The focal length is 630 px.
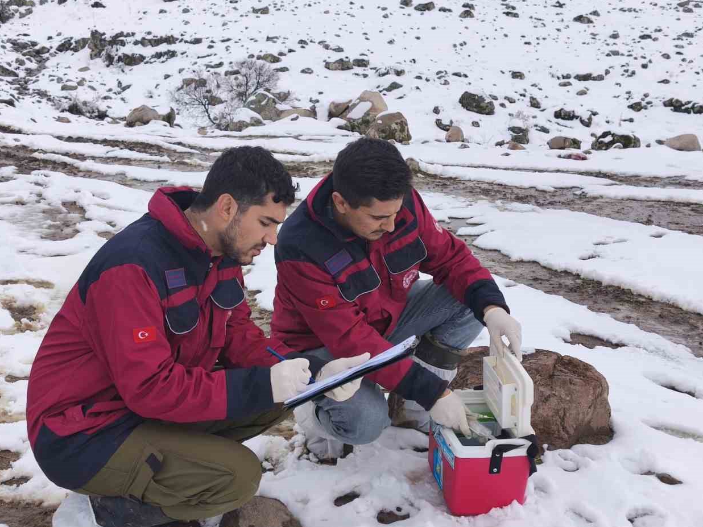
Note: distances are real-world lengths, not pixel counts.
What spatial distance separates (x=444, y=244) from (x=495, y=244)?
2761 mm

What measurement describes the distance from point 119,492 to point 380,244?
1246 millimetres

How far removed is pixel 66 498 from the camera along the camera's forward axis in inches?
77.4

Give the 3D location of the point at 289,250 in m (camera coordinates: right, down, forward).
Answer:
(-0.22, -0.05, 2.27)

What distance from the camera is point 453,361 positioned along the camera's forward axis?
2.77 metres

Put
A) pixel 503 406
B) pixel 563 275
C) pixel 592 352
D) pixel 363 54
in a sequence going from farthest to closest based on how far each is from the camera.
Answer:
pixel 363 54 → pixel 563 275 → pixel 592 352 → pixel 503 406

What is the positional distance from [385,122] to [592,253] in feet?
21.0

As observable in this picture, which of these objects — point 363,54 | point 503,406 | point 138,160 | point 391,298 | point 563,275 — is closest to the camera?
point 503,406

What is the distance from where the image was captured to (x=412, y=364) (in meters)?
2.12

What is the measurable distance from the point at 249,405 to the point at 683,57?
1953 cm

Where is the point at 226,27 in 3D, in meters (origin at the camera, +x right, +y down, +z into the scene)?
(-4.08, -7.66, 20.71)

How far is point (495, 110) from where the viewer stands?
14936 mm

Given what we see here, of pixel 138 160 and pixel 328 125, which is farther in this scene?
pixel 328 125

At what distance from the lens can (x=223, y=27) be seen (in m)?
20.7

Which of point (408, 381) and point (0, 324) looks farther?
point (0, 324)

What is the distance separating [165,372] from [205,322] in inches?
12.4

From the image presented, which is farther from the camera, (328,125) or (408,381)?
(328,125)

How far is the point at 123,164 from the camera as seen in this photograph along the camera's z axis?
811cm

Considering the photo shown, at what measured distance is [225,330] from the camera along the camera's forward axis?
7.07 ft

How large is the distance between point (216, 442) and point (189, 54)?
19106mm

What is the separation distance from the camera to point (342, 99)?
594 inches

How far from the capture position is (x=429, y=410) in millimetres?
2108

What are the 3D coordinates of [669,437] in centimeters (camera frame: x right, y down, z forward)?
(127, 69, 251)
